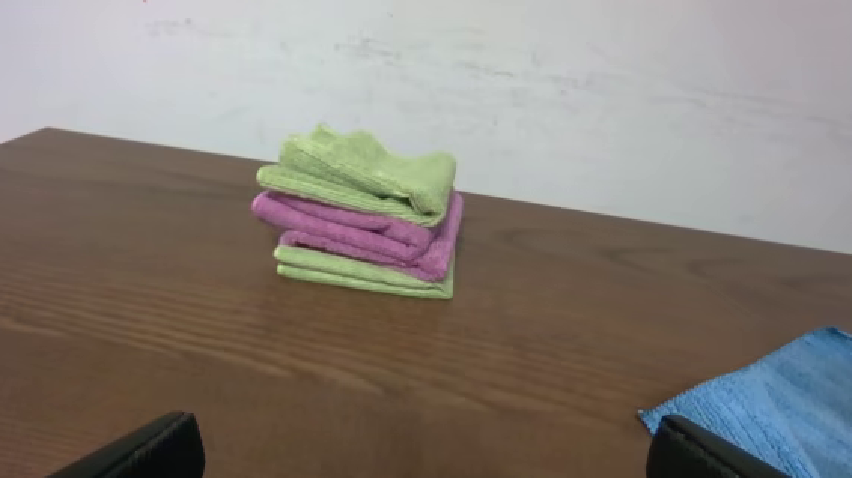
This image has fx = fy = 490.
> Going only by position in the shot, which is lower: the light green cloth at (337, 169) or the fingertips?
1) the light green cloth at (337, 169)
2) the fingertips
2
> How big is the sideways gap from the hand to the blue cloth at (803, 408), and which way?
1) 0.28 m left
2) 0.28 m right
2
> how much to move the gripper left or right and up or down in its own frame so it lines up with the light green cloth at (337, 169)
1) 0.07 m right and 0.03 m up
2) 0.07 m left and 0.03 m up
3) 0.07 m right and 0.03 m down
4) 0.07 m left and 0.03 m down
4
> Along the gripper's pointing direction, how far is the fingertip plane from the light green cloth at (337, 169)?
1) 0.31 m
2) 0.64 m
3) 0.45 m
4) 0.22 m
1
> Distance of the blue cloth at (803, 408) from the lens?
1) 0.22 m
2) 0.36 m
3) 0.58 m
2
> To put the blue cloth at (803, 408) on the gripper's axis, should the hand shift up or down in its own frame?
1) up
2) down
2
